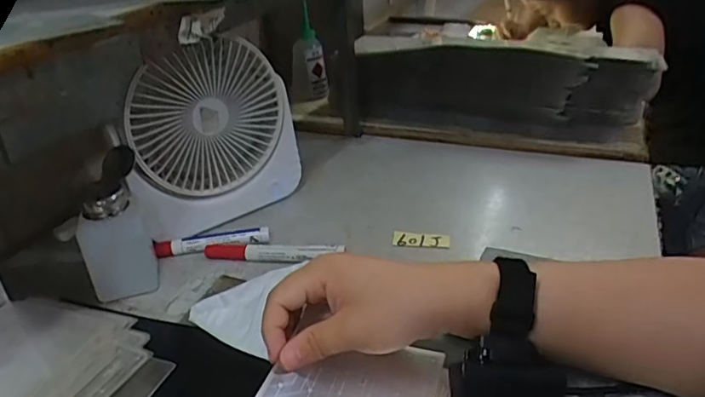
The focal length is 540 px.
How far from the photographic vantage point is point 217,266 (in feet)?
1.753

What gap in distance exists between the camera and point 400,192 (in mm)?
632

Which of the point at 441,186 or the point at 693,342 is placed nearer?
the point at 693,342

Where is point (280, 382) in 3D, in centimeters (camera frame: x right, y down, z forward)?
(-4.8, 12.2, 35.6)

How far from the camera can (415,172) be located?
676 mm

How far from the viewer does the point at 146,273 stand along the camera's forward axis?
19.95 inches

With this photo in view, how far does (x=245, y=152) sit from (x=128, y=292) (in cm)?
18.9

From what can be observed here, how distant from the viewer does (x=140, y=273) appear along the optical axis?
503 mm

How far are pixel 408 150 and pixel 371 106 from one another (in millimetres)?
112

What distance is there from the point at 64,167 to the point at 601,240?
620 millimetres

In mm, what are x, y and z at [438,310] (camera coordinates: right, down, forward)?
(58, 75, 361)

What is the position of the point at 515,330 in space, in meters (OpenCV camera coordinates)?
(0.107, 0.086, 0.354)

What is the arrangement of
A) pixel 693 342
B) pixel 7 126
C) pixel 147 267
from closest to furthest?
pixel 693 342 → pixel 147 267 → pixel 7 126

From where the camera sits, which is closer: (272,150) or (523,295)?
(523,295)

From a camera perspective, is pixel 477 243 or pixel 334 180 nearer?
pixel 477 243

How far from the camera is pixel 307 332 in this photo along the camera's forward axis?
0.364 m

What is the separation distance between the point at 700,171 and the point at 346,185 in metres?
0.856

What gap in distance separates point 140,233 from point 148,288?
0.174 ft

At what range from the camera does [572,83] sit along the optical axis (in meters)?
0.739

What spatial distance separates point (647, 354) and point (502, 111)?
487mm

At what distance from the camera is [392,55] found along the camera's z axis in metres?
0.860

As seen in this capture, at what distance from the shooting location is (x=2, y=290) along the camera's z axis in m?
0.460

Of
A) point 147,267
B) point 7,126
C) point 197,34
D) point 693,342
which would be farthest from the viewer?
point 7,126
